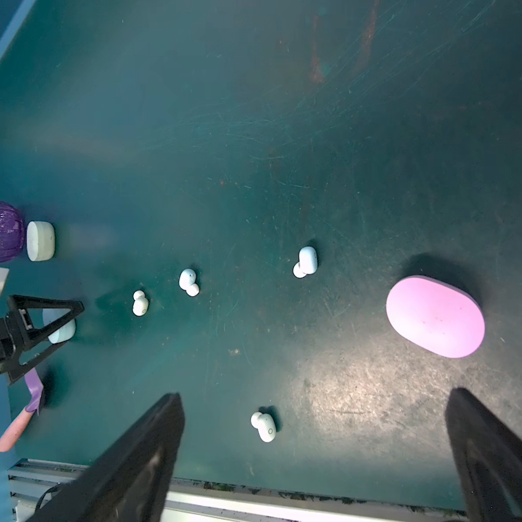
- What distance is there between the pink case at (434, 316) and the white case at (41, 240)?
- 569 mm
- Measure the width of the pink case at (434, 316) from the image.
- 41 mm
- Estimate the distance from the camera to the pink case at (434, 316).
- 182 mm
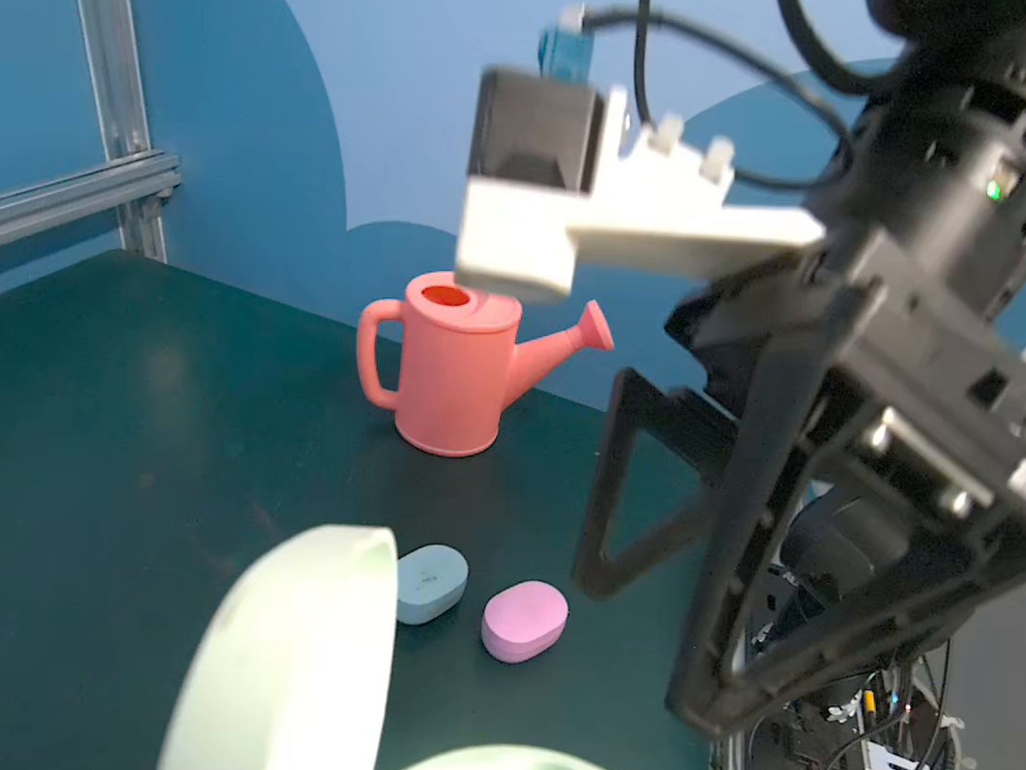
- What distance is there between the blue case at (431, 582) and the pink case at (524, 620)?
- 62 mm
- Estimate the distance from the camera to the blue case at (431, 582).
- 403 mm
